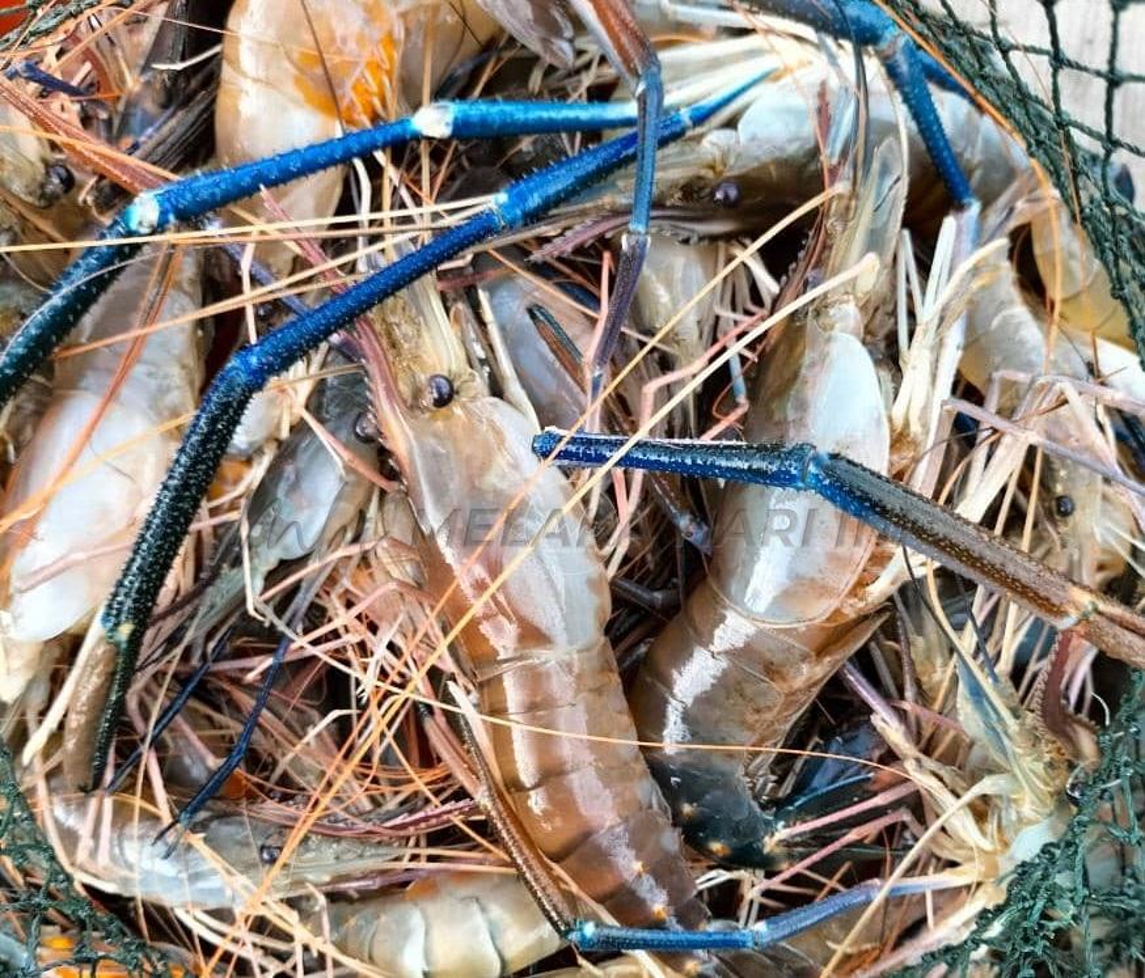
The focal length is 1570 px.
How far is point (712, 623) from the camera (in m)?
0.372
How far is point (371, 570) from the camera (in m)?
0.389
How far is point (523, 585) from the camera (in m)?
0.354
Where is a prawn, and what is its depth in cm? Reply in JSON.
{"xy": [761, 571], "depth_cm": 36.1}
